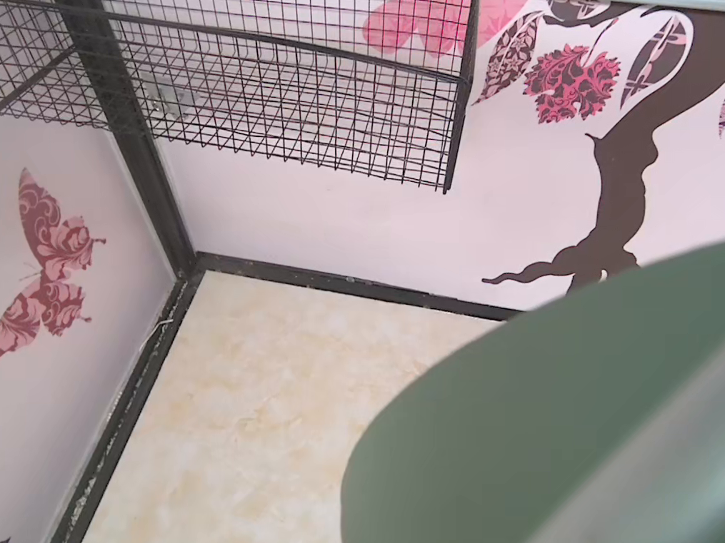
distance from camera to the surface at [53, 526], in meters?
0.542
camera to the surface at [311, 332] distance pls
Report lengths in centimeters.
66.1
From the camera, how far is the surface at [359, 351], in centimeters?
64.5
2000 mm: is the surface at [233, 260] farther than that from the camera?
No.
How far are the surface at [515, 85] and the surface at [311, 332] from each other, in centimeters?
37.6
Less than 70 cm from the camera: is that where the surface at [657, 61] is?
Yes.
